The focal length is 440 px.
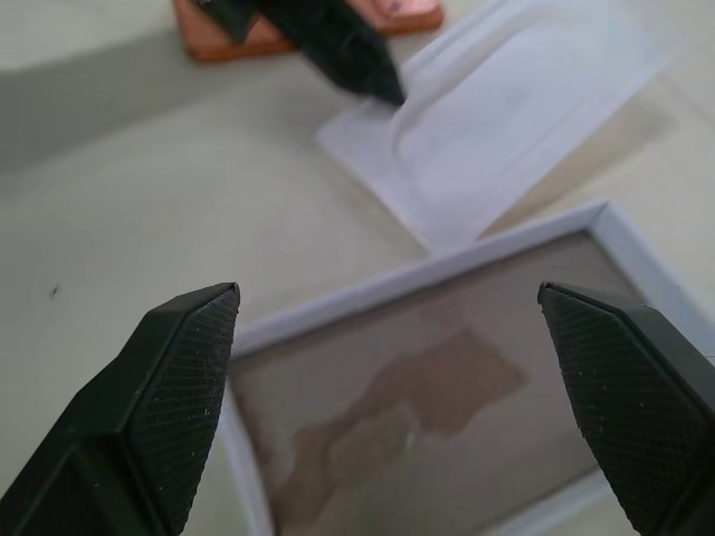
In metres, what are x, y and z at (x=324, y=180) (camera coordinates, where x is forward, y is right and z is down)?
(0.220, -0.014, -0.044)

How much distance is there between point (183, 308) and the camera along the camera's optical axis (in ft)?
0.251

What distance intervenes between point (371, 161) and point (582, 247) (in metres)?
0.110

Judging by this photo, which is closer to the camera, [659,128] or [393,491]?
[393,491]

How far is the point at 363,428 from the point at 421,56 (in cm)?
22.2

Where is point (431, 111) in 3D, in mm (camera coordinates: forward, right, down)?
(247, 45, -88)

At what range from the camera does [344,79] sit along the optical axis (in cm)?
21.0

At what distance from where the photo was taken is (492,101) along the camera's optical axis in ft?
0.833

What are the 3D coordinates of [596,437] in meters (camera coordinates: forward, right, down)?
(0.078, 0.044, 0.030)

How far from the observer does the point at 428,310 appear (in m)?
0.185

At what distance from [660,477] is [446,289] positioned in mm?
130

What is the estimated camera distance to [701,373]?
61 millimetres

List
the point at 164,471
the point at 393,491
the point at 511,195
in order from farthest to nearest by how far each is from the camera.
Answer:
1. the point at 511,195
2. the point at 393,491
3. the point at 164,471

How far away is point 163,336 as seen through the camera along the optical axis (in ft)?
0.225

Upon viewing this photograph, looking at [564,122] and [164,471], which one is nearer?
[164,471]

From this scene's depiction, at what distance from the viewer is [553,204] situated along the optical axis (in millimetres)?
216

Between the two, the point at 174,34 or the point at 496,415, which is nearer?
the point at 496,415

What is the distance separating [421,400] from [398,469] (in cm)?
2.6

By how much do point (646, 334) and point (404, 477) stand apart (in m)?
0.108

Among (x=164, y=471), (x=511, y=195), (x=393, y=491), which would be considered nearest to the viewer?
(x=164, y=471)

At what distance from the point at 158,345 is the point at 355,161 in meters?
0.176

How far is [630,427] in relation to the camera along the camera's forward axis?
0.069 m

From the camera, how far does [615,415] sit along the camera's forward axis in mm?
73
